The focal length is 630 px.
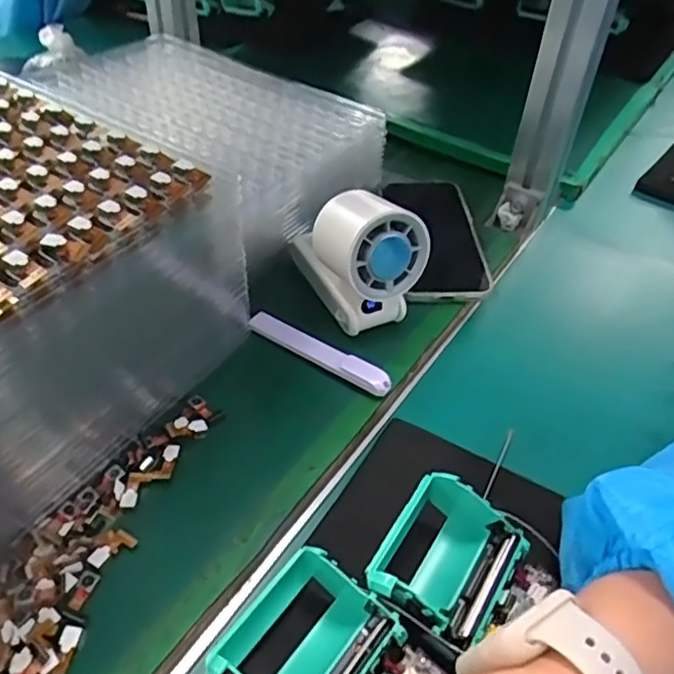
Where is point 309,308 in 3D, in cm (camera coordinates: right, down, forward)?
(-2.1, -2.1, 47.8)

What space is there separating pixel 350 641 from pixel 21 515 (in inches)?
7.24

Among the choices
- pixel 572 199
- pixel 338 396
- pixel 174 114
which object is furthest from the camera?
pixel 572 199

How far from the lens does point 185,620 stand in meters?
0.310

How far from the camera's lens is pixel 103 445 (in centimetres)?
36.7

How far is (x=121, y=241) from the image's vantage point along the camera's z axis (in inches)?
12.28

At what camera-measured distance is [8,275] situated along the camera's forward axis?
0.279m

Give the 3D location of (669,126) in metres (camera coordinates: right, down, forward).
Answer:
(0.396, -0.251, 0.750)

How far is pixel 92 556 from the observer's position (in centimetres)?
31.9

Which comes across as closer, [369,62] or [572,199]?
[572,199]

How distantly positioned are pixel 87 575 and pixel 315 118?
0.406 meters

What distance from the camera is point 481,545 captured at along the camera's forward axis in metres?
0.328

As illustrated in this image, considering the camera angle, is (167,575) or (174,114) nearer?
(167,575)

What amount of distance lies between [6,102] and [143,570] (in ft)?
0.955

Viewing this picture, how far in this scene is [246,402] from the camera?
0.403 meters

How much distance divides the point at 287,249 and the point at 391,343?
0.126 m

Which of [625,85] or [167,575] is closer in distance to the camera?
[167,575]

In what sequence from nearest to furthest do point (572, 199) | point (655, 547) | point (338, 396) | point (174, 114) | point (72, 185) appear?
point (655, 547) < point (72, 185) < point (338, 396) < point (174, 114) < point (572, 199)

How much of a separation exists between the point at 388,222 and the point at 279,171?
13.8cm

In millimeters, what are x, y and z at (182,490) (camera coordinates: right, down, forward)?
(-88, 87, 357)

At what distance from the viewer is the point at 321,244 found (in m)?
0.444

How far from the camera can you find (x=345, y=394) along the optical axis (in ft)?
1.360

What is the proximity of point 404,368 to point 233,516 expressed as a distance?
0.498ft
